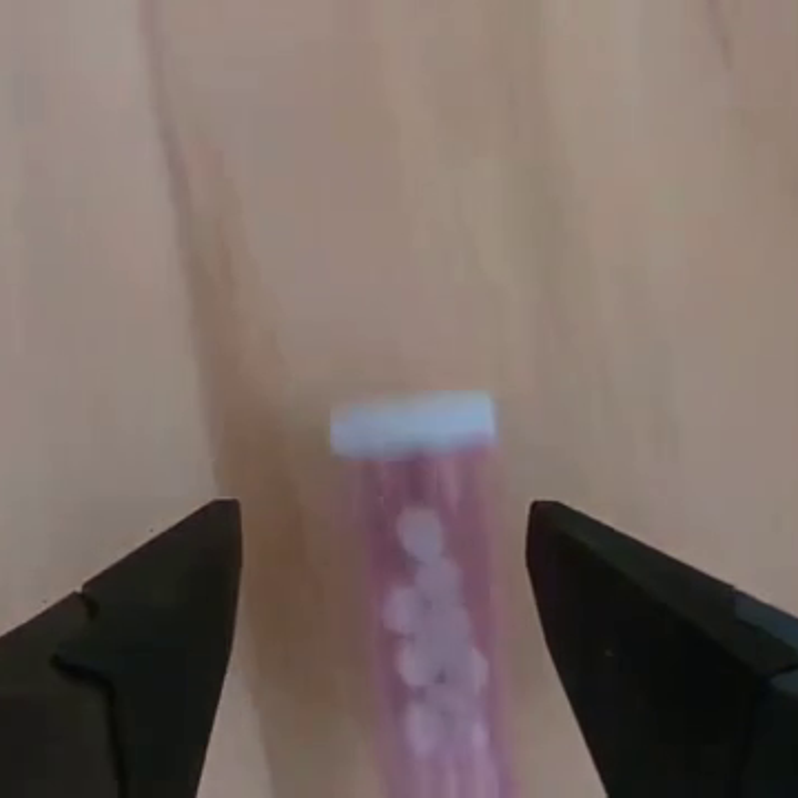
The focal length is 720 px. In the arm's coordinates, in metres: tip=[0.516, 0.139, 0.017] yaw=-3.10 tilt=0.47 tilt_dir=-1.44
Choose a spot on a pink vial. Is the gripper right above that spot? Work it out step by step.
Pink vial: at (424, 570)
Spot straight below the gripper: (394, 518)
Offset right in the picture ≈ 0.005 m
Offset up in the picture ≈ -0.009 m
Picture right, in the arm's axes = (cos(yaw), sin(yaw)) = (cos(-3.10), sin(-3.10)) = (-0.999, -0.042)
Picture up, in the arm's axes = (-sin(yaw), cos(yaw)) = (0.042, -0.999)
Move = offset right · picture right + offset up · picture up = 0.005 · (-0.999, -0.042) + (-0.009) · (0.042, -0.999) = (-0.005, 0.009) m
Goal = tip + move = (0.516, 0.139) + (-0.005, 0.009) = (0.511, 0.148) m
Length of the move = √((-0.005)² + 0.009²) = 0.010 m
Lined up (within 0.02 m)? 0.010 < 0.02, so yes
